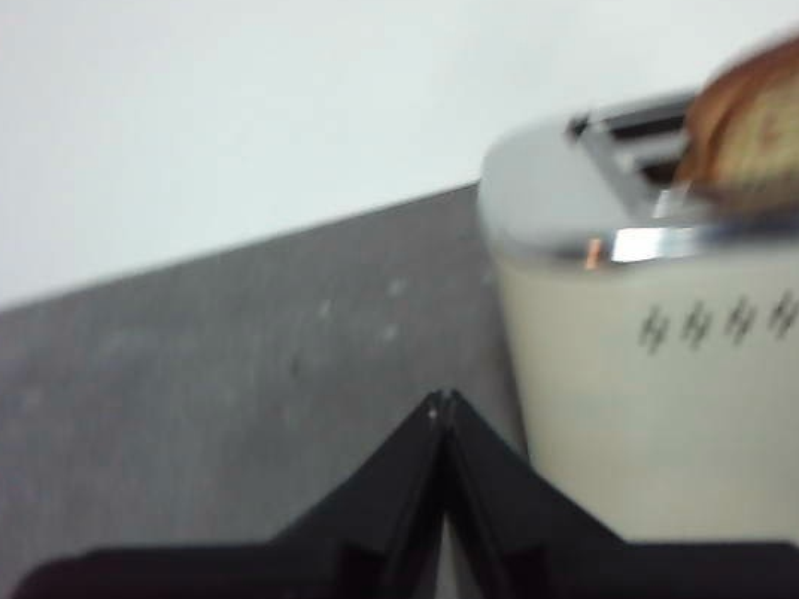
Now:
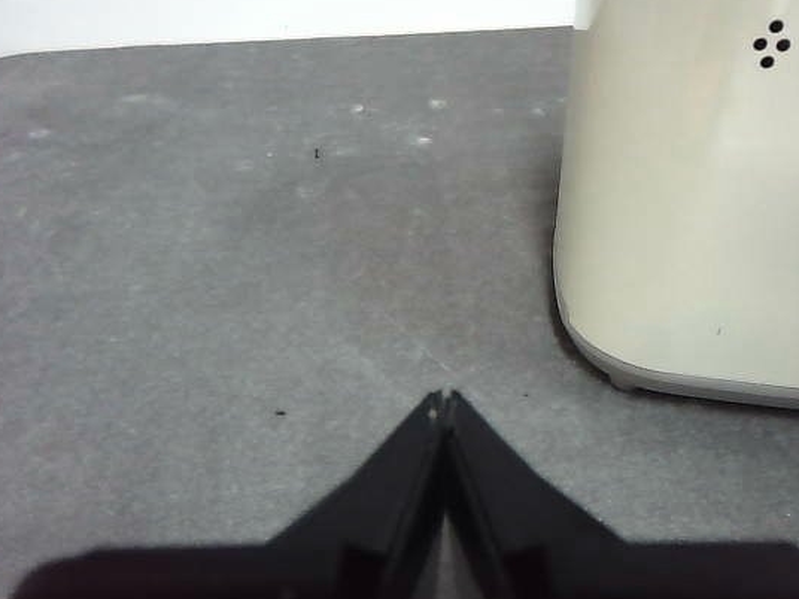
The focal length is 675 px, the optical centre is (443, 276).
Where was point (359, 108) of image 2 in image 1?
[326, 308]
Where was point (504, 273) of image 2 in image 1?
hidden
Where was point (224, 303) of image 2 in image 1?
hidden
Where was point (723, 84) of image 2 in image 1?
[623, 360]
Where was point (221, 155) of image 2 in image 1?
[207, 389]
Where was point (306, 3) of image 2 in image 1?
[259, 208]
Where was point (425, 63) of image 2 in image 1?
[378, 243]
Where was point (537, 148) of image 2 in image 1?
[494, 321]
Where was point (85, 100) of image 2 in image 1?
[70, 350]
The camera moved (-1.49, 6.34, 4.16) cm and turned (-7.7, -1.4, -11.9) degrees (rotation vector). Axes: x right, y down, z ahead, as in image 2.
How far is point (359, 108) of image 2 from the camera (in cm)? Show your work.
In image 1: (326, 308)
Lens distortion: small
Without the rotation = (326, 308) rotated by (7.7, 1.4, 11.9) degrees = (348, 195)
Parallax in y = 195 - 108 = 87 px
Pixels from centre = 195 - 276 = -81 px
Depth = (focal length * move down - pixels from centre * move ahead) / parallax = (675 * 6.34 - (-81) * 4.16) / 87 = (4279.5 - (-336.96)) / 87 = 4616.46 / 87 = 53.1 cm
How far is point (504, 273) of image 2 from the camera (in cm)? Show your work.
In image 1: hidden, so can't triangulate
Depth by eye ~ 34.9 cm
